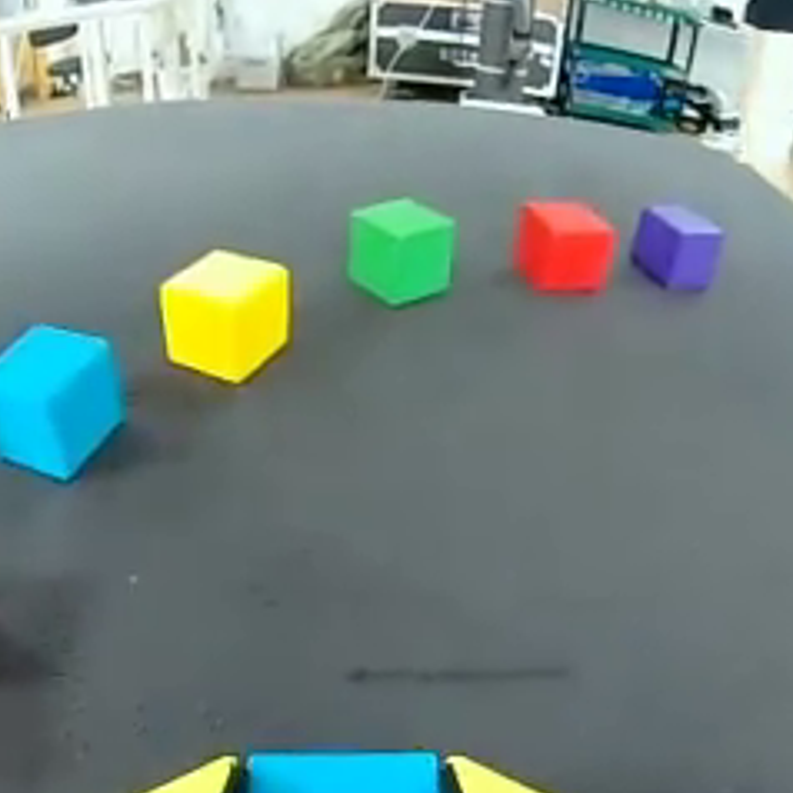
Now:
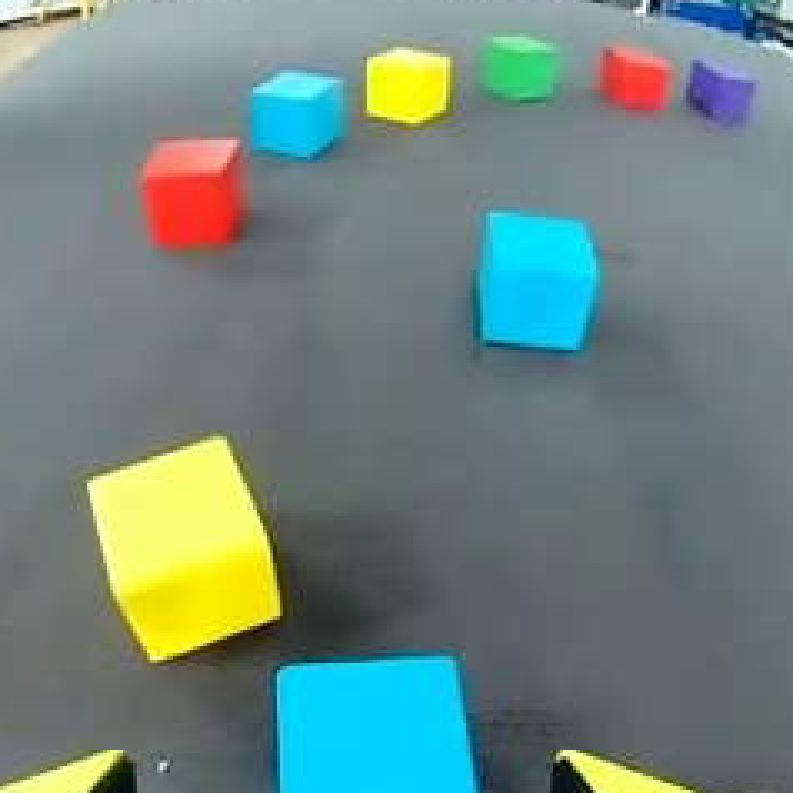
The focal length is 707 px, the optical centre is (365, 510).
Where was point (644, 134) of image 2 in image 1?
[583, 348]
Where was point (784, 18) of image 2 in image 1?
[695, 82]
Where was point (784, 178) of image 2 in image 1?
[775, 391]
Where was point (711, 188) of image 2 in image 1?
[684, 448]
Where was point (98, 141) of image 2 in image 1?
out of view
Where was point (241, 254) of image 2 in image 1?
out of view
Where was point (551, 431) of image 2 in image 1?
out of view
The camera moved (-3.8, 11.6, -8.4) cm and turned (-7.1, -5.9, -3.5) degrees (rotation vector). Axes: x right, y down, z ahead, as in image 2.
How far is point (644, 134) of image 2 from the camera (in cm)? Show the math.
Same point in image 1: (583, 348)
Lens distortion: too large to triangulate
Estimated depth ≈ 31.8 cm
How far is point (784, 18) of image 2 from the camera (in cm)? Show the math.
Same point in image 1: (695, 82)
Lens distortion: too large to triangulate
Estimated depth ≈ 287.7 cm
